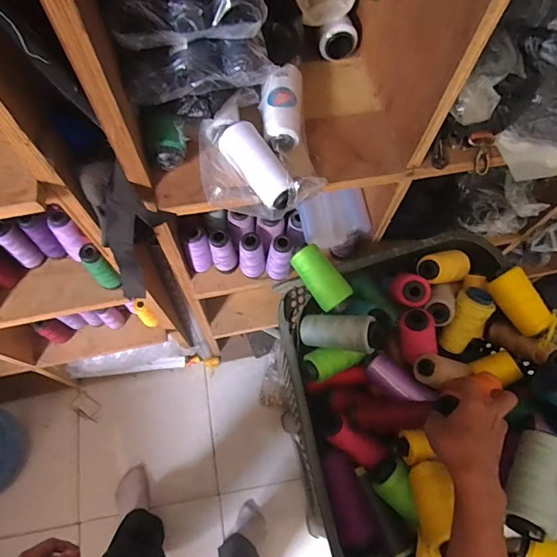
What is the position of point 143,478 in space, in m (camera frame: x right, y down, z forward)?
(-0.391, 0.579, 1.207)

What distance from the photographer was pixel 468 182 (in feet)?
2.444

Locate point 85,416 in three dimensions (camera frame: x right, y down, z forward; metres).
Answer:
(-0.588, 0.420, 1.266)

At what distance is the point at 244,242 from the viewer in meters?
0.690

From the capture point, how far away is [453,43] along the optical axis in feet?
1.266

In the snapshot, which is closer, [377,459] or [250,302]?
[377,459]

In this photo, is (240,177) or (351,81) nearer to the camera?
(240,177)

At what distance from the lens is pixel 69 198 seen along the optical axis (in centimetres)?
50.8

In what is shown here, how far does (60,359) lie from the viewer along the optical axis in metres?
1.021

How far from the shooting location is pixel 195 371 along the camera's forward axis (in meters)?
1.335

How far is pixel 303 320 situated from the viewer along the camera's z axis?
0.613 metres

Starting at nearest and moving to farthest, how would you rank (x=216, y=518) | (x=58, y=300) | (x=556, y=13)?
(x=556, y=13), (x=58, y=300), (x=216, y=518)

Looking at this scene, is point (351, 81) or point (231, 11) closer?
point (231, 11)

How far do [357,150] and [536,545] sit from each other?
1.640 ft

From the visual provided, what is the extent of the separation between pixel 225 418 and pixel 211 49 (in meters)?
1.107

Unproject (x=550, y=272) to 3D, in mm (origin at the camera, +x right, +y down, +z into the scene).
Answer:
(750, -17, 1150)

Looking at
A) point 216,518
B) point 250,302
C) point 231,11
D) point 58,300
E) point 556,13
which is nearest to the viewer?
point 231,11

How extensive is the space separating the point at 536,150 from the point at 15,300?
2.809ft

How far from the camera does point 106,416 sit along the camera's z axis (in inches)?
50.41

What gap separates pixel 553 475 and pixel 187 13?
607 millimetres

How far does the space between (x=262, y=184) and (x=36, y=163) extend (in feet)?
0.792

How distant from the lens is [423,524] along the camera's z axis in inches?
19.01

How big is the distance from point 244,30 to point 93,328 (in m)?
0.837
